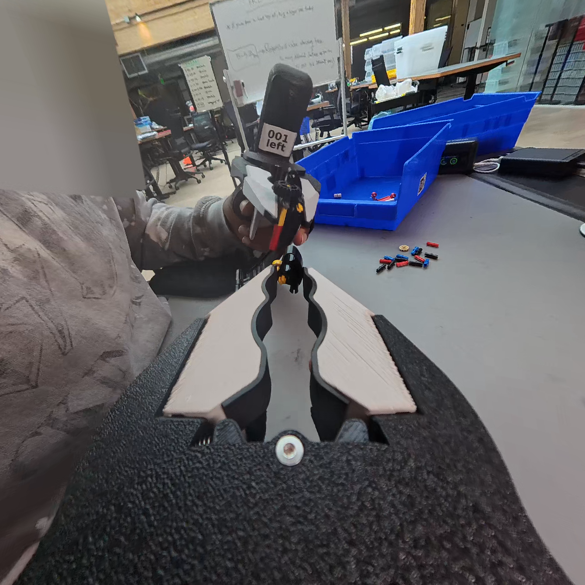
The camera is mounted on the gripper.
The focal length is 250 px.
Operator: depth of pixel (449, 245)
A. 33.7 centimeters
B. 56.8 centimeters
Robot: A.
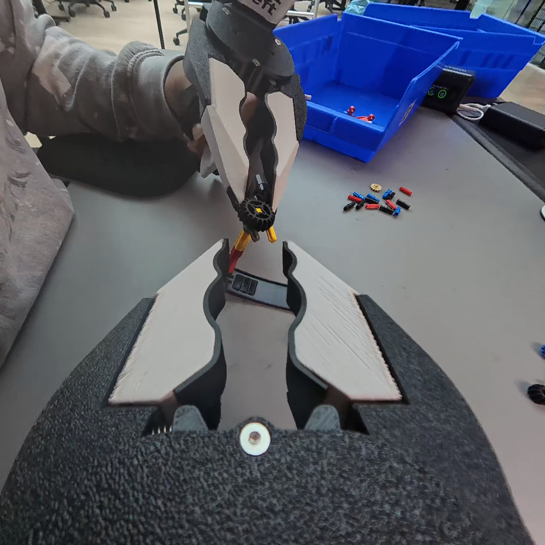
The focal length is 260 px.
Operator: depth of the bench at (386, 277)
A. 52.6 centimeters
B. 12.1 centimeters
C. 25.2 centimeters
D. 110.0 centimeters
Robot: C.
